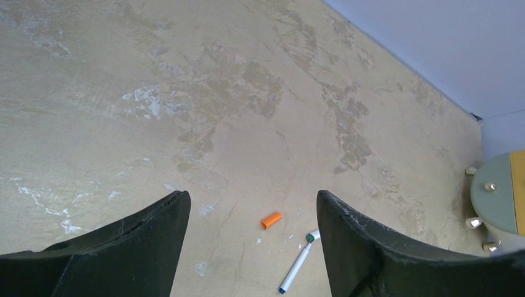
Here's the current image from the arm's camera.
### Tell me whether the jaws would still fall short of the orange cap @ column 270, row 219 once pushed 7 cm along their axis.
Yes

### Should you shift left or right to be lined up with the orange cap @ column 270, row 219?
I'm going with right.

